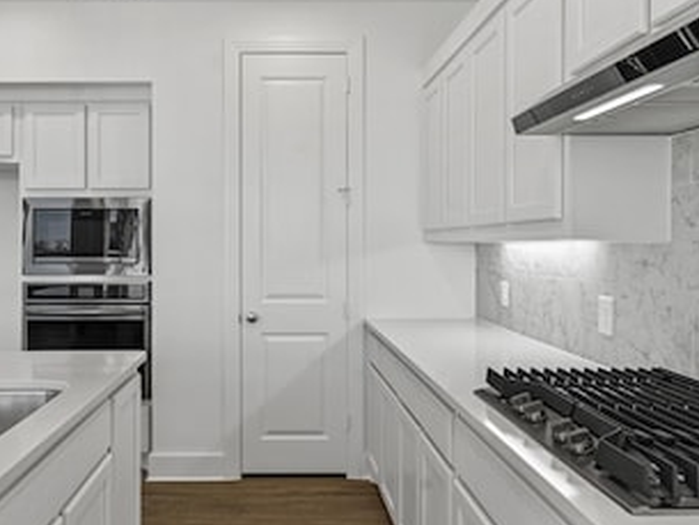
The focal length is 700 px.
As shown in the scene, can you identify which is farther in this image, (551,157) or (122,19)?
(122,19)

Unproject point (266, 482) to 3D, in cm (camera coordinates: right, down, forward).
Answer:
(-48, 125, 396)

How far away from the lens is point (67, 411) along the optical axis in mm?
1738

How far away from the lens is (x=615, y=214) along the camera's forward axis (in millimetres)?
2230

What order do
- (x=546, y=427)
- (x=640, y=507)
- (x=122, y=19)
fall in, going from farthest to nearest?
(x=122, y=19)
(x=546, y=427)
(x=640, y=507)

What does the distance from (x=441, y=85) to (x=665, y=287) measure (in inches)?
67.2

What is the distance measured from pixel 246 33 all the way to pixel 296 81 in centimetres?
41

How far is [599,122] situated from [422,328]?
1899 millimetres

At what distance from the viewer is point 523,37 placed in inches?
93.2

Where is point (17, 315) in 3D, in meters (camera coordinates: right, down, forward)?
(-2.28, 0.36, 4.56)

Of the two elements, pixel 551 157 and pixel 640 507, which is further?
pixel 551 157

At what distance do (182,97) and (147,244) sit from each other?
886 mm

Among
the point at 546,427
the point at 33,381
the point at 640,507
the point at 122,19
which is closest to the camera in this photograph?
the point at 640,507

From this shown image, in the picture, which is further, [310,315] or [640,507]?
[310,315]

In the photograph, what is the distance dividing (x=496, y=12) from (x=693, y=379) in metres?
1.44

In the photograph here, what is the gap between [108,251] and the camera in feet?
13.2

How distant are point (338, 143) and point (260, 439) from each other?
5.85 ft

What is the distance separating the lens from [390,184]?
411 cm

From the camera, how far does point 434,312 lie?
4147 millimetres

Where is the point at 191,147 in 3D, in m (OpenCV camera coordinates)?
(-0.94, -0.67, 4.00)

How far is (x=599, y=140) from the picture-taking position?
2191 millimetres

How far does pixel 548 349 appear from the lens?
303 centimetres

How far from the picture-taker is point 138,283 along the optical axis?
158 inches
